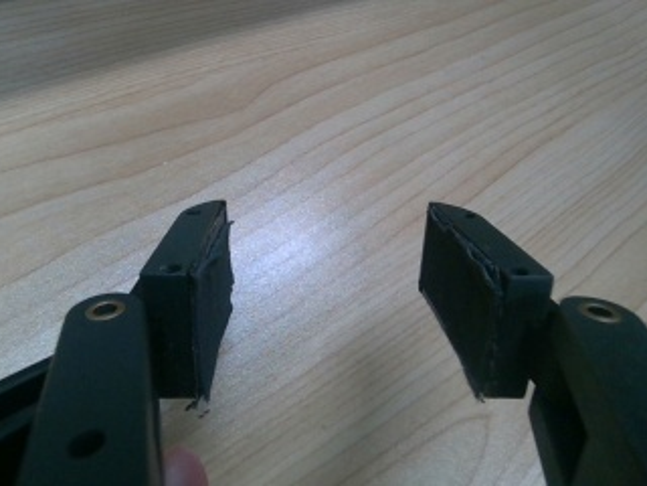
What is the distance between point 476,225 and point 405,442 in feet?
0.199

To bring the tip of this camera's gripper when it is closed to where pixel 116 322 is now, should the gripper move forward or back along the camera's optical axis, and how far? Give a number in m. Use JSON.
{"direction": "back", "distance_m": 0.041}

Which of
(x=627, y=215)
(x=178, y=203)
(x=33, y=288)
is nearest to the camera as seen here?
(x=33, y=288)

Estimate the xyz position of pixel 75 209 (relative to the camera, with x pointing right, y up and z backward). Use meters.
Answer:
(-0.068, 0.009, -0.117)

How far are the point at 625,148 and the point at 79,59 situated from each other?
0.745ft

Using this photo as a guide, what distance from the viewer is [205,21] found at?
164 millimetres

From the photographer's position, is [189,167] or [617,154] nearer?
[189,167]

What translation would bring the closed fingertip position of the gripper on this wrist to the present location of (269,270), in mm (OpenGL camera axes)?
(-14, -12, -18)

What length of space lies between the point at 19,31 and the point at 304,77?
0.097 meters

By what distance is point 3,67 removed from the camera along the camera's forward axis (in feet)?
0.424

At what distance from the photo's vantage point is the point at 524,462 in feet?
0.400

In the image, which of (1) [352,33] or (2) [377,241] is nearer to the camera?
(2) [377,241]

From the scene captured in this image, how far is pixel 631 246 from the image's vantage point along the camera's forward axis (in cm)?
17.6

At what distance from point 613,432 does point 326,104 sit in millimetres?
136

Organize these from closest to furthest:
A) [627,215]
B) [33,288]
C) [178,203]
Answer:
[33,288]
[178,203]
[627,215]

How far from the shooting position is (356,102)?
0.551 ft

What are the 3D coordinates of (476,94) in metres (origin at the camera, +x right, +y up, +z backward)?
(0.065, 0.064, -0.192)

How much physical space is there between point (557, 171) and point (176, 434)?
171mm

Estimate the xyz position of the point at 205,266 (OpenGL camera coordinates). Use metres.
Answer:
(-0.022, -0.004, -0.079)

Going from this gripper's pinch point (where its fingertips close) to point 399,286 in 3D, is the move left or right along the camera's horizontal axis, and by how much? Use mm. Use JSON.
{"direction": "right", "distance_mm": 24}

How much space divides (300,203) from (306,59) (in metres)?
0.067

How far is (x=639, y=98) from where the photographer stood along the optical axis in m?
0.229

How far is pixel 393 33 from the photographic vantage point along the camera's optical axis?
7.66 inches

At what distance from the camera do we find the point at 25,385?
0.211 ft

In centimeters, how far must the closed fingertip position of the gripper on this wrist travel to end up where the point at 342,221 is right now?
3.4

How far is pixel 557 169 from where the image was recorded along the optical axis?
0.184 metres

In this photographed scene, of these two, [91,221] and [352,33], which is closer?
[91,221]
